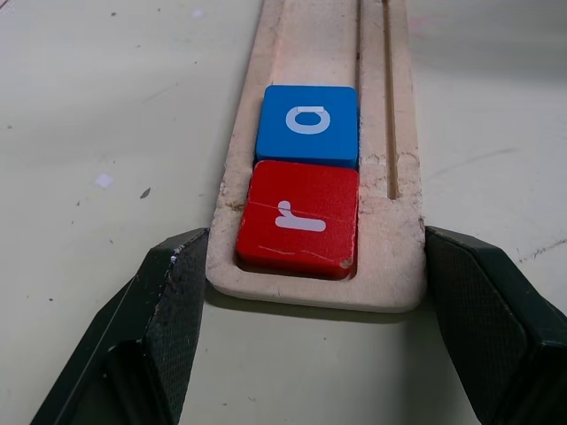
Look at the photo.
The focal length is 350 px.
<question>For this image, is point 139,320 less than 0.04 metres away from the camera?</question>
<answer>No</answer>
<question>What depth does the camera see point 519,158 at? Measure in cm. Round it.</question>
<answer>Approximately 13 centimetres</answer>
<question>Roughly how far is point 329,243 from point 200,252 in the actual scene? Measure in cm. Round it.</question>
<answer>Approximately 3 centimetres</answer>
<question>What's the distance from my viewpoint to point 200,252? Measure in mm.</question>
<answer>Approximately 92 millimetres</answer>
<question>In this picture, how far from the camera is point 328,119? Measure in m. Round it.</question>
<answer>Approximately 0.12 metres</answer>
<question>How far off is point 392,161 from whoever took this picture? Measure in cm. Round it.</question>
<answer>Approximately 12 centimetres</answer>
